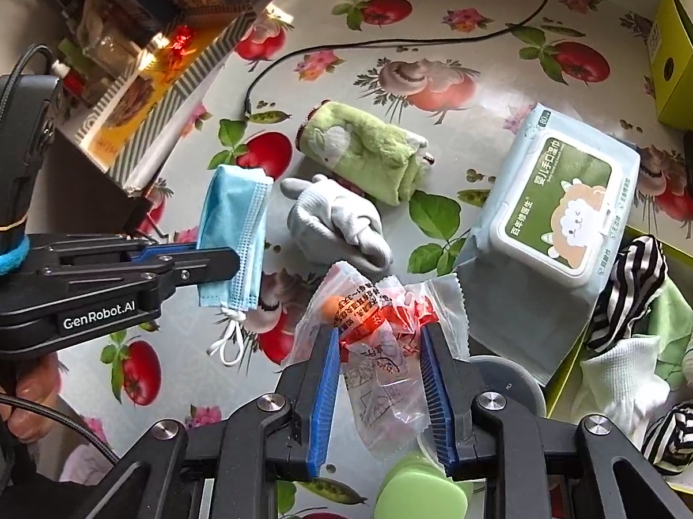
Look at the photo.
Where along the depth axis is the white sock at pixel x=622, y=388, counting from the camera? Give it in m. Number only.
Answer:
0.161
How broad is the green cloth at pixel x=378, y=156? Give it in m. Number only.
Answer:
0.056
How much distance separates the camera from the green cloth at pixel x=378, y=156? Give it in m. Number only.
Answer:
0.263
